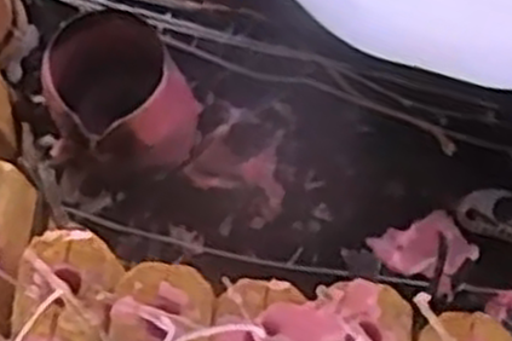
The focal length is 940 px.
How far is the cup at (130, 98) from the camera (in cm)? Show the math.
Edges: (42, 92), (193, 93)
True size ≈ 10.1 cm
Size in the image = √((193 − 42)² + (93 − 92)²) = 151 px
Distance from the camera = focal length × true size / size in the image = 940 × 10.1 / 151 = 62.9 cm
